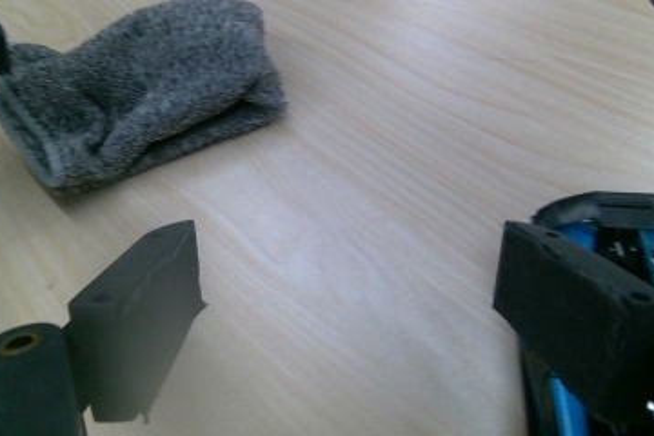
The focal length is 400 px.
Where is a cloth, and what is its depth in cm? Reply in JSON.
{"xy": [166, 86], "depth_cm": 19.8}
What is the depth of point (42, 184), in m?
0.224
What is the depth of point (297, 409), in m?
0.151
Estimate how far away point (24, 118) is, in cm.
19.6
